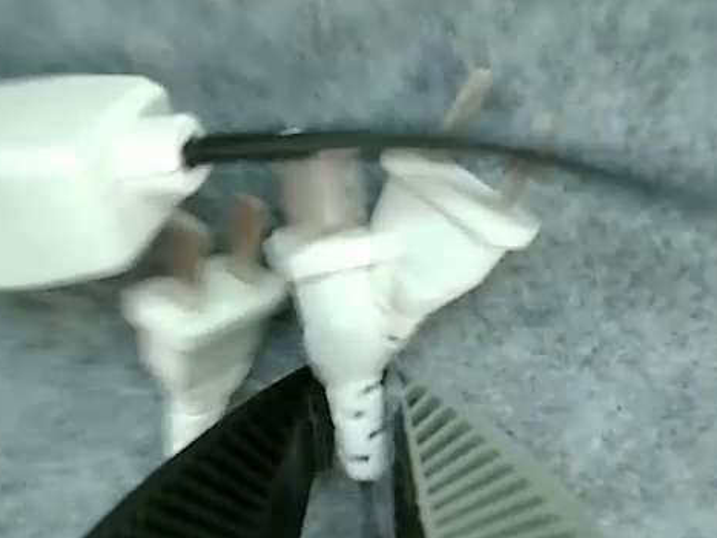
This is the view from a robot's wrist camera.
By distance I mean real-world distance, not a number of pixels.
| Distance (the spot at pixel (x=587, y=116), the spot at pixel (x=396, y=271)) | 3.7 centimeters. |
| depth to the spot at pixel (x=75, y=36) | 11.0 centimeters. |
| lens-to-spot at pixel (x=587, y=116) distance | 10.5 centimeters. |
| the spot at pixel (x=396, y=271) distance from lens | 10.4 centimeters. |
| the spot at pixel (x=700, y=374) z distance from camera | 11.7 centimeters. |
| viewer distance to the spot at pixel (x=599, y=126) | 10.5 centimeters. |
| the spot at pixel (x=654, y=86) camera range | 10.2 centimeters. |
